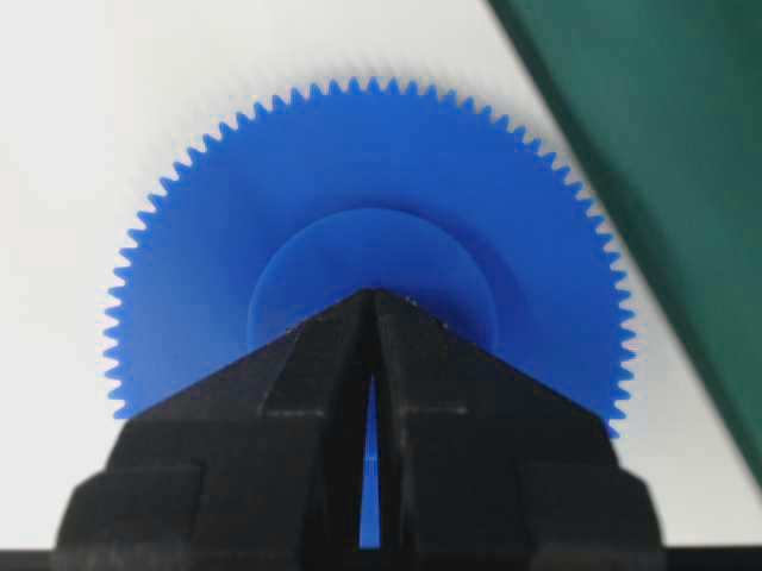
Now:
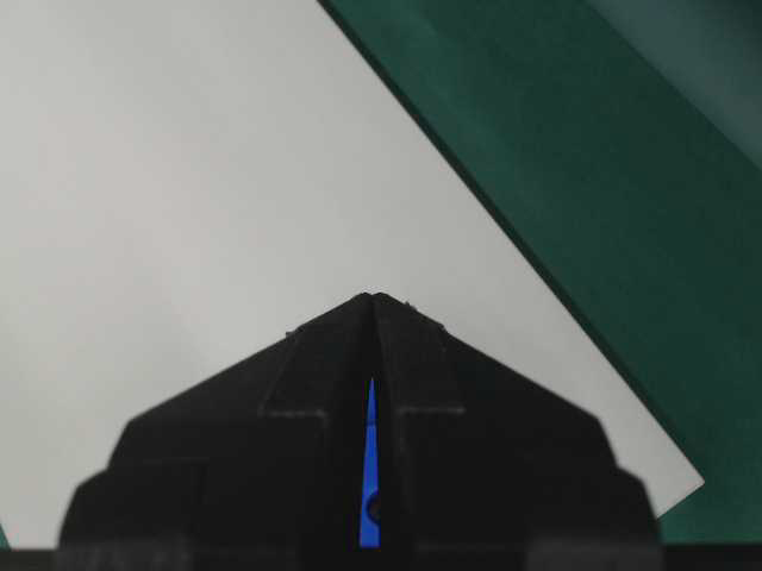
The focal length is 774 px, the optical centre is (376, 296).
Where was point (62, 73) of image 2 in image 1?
out of view
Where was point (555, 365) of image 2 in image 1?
out of view
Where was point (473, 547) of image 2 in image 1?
on the gripper
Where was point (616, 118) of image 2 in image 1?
out of view
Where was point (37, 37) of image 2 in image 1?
out of view
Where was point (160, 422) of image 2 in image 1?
on the gripper
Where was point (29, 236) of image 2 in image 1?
out of view
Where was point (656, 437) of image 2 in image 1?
out of view
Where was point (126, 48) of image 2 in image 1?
out of view
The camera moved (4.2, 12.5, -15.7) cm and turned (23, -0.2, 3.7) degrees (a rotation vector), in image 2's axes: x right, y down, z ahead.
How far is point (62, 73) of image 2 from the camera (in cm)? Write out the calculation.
Same point in image 1: out of view, so can't triangulate
Estimated depth ≈ 37.1 cm
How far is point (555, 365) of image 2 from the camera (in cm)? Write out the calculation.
Same point in image 1: out of view, so can't triangulate
Estimated depth ≈ 29.9 cm
